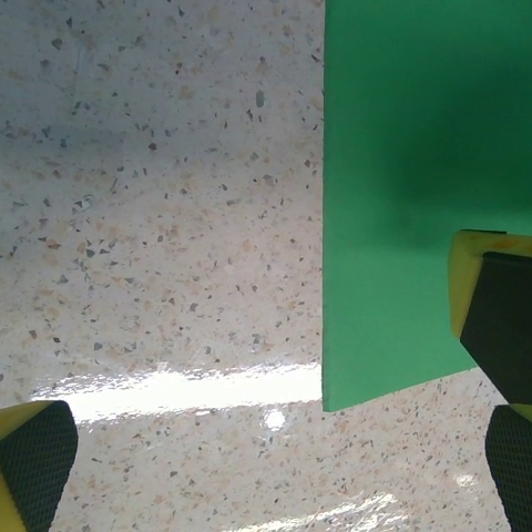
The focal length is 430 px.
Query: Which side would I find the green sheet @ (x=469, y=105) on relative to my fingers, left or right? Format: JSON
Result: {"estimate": "right"}
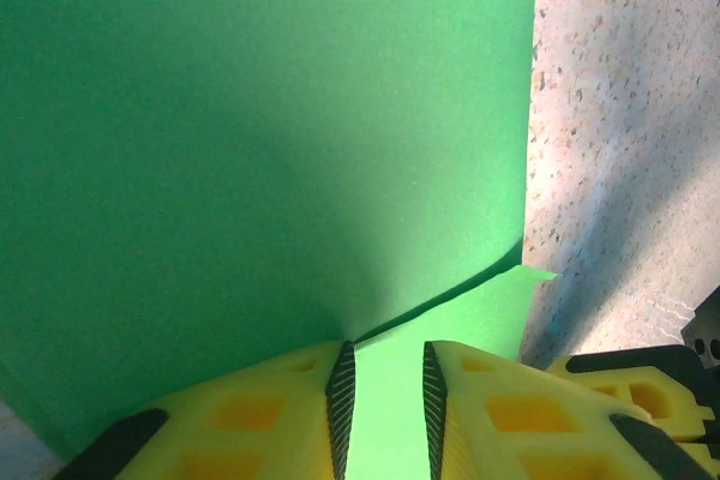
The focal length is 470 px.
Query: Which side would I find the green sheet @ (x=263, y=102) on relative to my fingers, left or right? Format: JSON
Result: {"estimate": "left"}
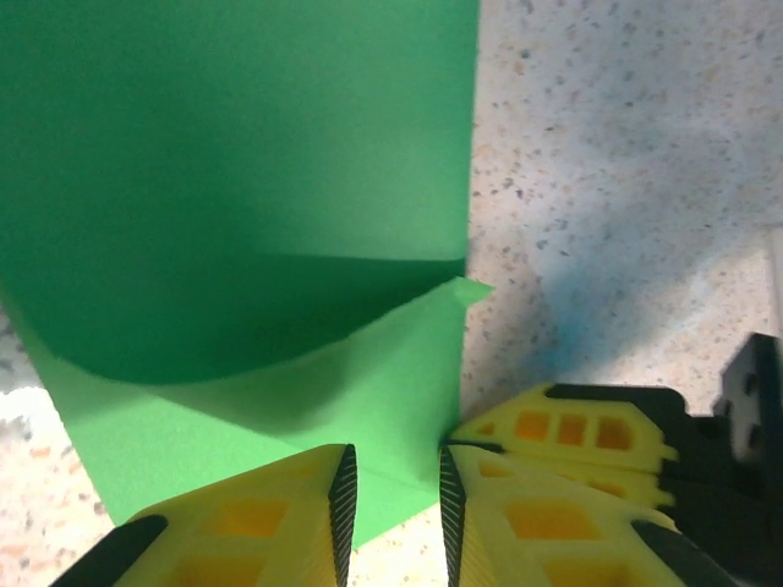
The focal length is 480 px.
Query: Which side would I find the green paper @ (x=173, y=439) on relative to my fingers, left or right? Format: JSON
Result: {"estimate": "left"}
